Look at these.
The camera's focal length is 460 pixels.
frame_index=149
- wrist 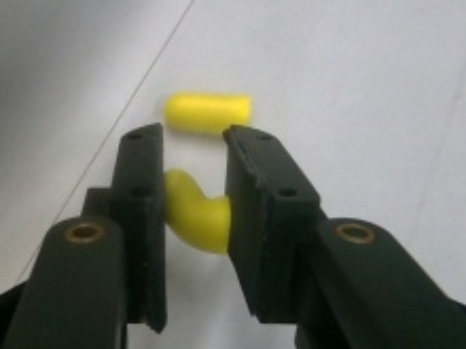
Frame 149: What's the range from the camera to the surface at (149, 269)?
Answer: I'd estimate 0.084 meters.
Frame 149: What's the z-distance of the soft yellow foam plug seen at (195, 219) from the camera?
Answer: 0.104 meters.
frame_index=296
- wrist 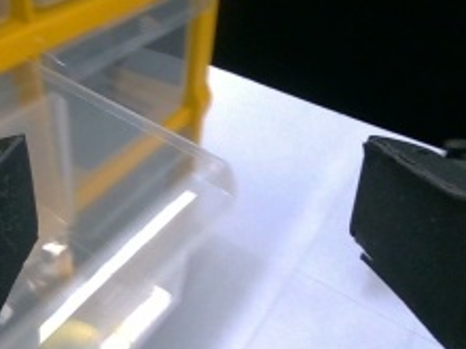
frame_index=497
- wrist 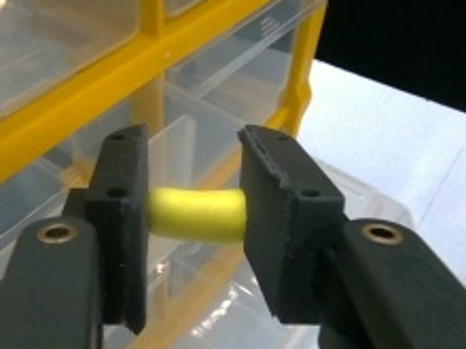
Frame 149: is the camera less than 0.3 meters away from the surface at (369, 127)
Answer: Yep.
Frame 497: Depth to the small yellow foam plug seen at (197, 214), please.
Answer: 0.100 meters or so.
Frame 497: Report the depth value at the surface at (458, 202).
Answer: The camera is 0.430 meters from the surface at (458, 202).
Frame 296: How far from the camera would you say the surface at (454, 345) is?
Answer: Its depth is about 0.087 meters.
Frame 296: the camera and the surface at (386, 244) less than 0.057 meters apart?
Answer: Nope.
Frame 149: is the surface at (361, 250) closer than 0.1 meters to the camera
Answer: Yep.
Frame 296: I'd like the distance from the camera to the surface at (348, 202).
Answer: The depth is 0.451 meters.
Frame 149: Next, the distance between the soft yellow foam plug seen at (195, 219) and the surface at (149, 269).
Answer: Approximately 0.023 meters.
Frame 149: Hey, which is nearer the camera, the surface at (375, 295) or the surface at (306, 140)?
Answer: The surface at (375, 295), I think.
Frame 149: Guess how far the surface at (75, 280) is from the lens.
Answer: The depth is 0.064 meters.
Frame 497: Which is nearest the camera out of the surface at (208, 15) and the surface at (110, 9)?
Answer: the surface at (110, 9)
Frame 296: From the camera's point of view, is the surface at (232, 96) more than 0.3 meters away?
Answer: Yep.
